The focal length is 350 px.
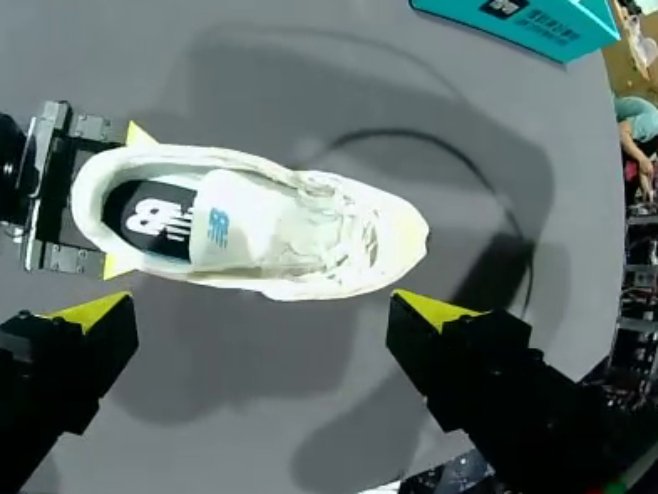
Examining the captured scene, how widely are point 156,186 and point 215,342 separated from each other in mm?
150

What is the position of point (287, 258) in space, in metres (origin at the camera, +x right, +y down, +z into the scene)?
(-0.028, 0.008, 0.243)

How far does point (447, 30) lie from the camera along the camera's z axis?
37.7 cm

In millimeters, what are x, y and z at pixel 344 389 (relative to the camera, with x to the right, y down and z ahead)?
(21, 152, 357)

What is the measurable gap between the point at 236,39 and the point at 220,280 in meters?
0.227

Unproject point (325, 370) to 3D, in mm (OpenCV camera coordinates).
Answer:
(1, 126, 346)

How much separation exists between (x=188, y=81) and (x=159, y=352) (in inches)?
9.85

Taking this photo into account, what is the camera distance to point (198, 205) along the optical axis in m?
0.214

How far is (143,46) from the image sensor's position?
0.832ft

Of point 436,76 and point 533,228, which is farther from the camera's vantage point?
point 533,228

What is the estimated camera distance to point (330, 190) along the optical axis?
25.1 cm

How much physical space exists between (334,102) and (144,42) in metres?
0.194

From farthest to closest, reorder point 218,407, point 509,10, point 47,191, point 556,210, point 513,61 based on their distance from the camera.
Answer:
1. point 556,210
2. point 513,61
3. point 509,10
4. point 218,407
5. point 47,191

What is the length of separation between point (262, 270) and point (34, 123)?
0.656ft

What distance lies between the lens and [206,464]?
312mm

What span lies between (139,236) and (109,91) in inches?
5.63

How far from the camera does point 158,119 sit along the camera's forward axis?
26.8cm

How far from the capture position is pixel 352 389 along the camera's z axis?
360 millimetres

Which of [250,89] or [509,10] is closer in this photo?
[250,89]

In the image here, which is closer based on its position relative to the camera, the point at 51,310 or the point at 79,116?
the point at 79,116

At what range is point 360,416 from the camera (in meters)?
0.368

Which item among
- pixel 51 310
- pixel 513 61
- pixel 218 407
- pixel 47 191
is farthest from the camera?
pixel 513 61

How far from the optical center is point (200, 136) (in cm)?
28.3
